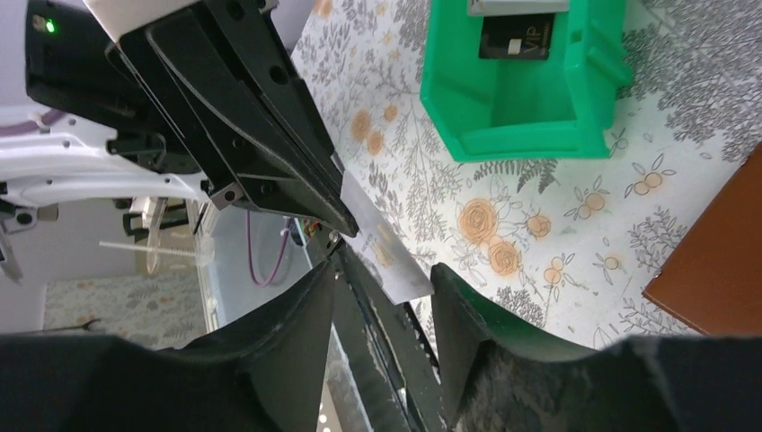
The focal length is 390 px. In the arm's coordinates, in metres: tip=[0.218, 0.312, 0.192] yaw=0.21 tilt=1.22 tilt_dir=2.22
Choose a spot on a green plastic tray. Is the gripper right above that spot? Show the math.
Green plastic tray: at (514, 108)
Where the gripper would land: (588, 270)
Offset right in the picture ≈ -0.048 m
Offset up in the picture ≈ 0.133 m
Picture right, in the arm's axes = (cos(yaw), sin(yaw)) = (cos(0.21), sin(0.21)) = (0.978, 0.208)
Picture up, in the arm's axes = (-sin(yaw), cos(yaw)) = (-0.208, 0.978)
Move = offset right × picture right + offset up × picture up = -0.048 × (0.978, 0.208) + 0.133 × (-0.208, 0.978) = (-0.075, 0.120) m
Goal = tip + move = (0.218, 0.312) + (-0.075, 0.120) = (0.143, 0.432) m
Distance to move = √((-0.075)² + 0.120²) = 0.142 m
Lined up (within 0.02 m)? 0.142 ≥ 0.02, so no
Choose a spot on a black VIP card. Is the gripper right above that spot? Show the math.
Black VIP card: at (517, 35)
Where the gripper would land: (588, 270)
Offset right in the picture ≈ -0.032 m
Offset up in the picture ≈ 0.183 m
Picture right, in the arm's axes = (cos(yaw), sin(yaw)) = (cos(0.21), sin(0.21)) = (0.978, 0.208)
Picture up, in the arm's axes = (-sin(yaw), cos(yaw)) = (-0.208, 0.978)
Move = offset right × picture right + offset up × picture up = -0.032 × (0.978, 0.208) + 0.183 × (-0.208, 0.978) = (-0.069, 0.172) m
Goal = tip + move = (0.218, 0.312) + (-0.069, 0.172) = (0.149, 0.484) m
Distance to move = √((-0.069)² + 0.172²) = 0.185 m
Lined up (within 0.02 m)? 0.185 ≥ 0.02, so no
